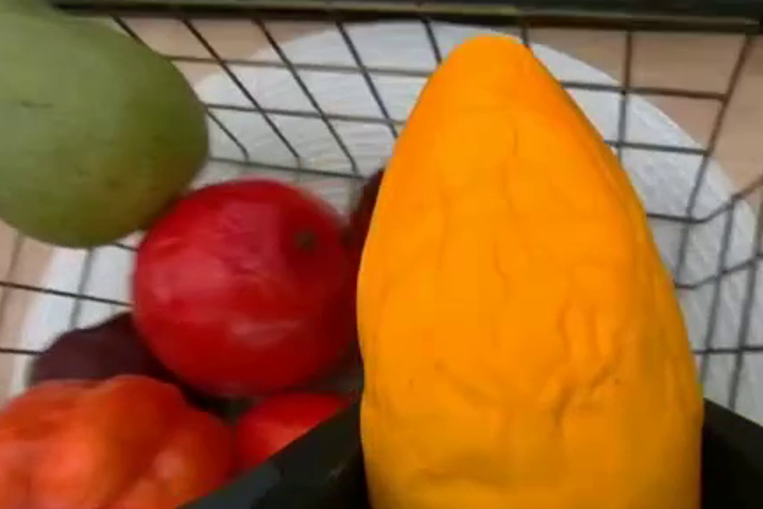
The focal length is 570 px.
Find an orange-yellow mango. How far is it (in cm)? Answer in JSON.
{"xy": [516, 341], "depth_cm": 7.0}
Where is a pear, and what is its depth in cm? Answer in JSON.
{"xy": [46, 110], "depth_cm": 15.3}
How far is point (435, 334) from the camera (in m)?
0.073
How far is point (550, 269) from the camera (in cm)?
7.3
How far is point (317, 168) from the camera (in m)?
0.261
